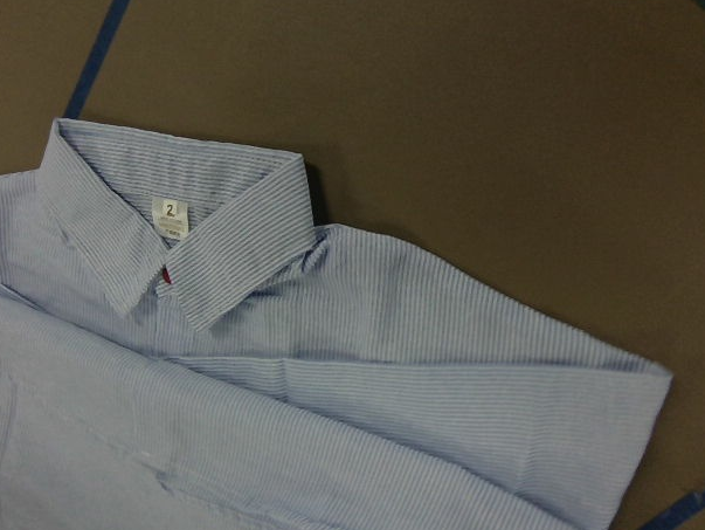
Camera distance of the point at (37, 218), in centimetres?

35.2 centimetres

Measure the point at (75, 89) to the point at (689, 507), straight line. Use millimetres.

401 millimetres

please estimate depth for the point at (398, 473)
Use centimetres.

28.5 centimetres

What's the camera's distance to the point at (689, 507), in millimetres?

261 millimetres

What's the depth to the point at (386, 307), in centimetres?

28.7 centimetres

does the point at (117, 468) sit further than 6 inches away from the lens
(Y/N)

Y

